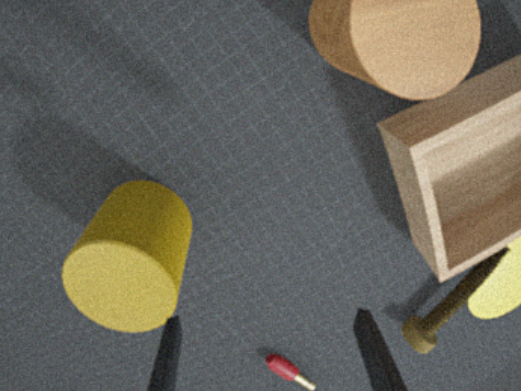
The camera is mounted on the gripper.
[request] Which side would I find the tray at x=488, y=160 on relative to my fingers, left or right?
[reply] right
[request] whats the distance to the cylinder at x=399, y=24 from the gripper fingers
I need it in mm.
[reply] 108 mm
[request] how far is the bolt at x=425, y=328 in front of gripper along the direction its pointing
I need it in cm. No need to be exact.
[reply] 7 cm
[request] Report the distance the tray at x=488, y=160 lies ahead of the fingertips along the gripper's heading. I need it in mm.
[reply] 89 mm
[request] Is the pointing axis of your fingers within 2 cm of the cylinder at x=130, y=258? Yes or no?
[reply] no
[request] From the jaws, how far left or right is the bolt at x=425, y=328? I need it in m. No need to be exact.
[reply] 0.13 m to the right
